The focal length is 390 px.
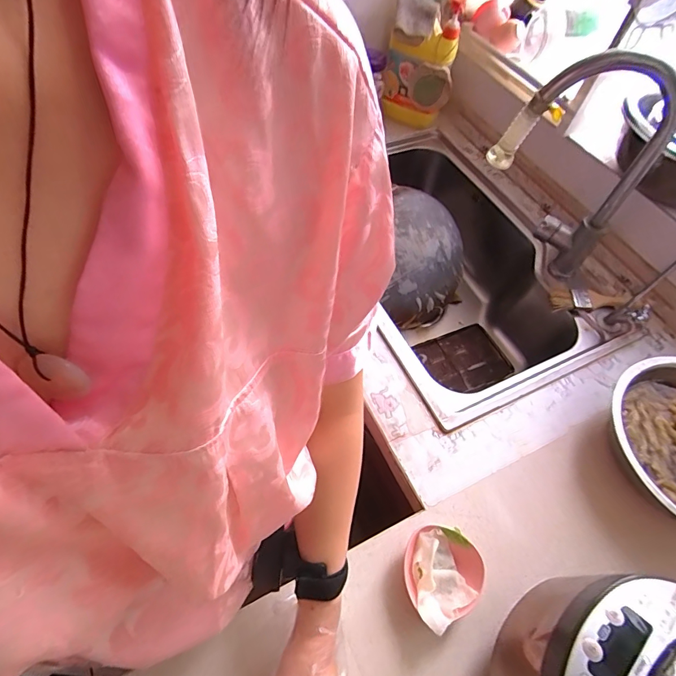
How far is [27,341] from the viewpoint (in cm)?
16.2

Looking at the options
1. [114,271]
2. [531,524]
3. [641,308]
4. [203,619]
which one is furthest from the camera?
[641,308]

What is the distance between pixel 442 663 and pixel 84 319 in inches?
20.04

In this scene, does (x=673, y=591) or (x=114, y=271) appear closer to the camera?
(x=114, y=271)

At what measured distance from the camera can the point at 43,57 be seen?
128mm

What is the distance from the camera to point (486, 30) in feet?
2.896

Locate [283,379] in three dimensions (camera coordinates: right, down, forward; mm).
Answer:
(-36, 28, 263)

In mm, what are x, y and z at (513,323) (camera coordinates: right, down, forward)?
(371, -28, 844)

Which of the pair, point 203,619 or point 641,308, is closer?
point 203,619

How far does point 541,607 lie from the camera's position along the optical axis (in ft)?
1.284

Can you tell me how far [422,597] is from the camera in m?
0.440

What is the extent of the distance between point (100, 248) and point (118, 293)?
18 mm

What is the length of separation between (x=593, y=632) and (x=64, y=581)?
390 millimetres

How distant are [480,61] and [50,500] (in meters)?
1.124

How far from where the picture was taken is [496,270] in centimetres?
89.7

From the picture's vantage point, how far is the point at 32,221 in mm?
143

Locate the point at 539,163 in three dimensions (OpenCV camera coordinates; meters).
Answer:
(0.421, -0.363, 0.849)

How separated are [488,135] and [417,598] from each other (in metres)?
0.947

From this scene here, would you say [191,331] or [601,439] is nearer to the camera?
[191,331]

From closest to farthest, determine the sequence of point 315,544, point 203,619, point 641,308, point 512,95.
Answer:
point 203,619, point 315,544, point 641,308, point 512,95

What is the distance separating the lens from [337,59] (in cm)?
18.1

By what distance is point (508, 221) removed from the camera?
85.6cm

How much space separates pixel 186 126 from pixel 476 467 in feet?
1.785
